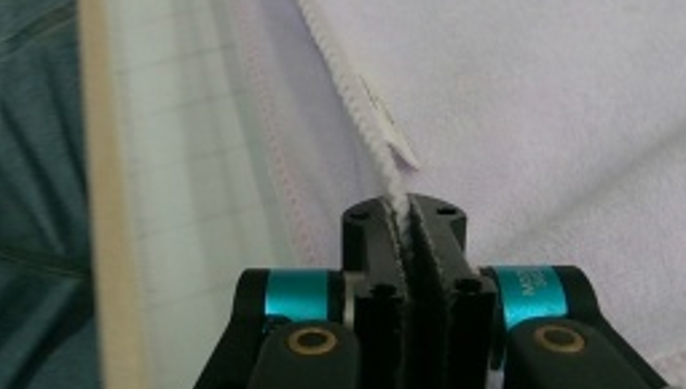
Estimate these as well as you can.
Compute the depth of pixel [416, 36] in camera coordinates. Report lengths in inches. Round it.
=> Around 7 in
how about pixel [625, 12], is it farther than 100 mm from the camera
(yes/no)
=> Yes
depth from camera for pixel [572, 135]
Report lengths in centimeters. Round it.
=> Around 15 cm
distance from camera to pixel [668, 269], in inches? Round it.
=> Around 4 in
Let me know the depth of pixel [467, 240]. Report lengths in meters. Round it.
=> Around 0.13 m
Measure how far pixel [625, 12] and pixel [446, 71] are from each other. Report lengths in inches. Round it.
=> Around 2 in
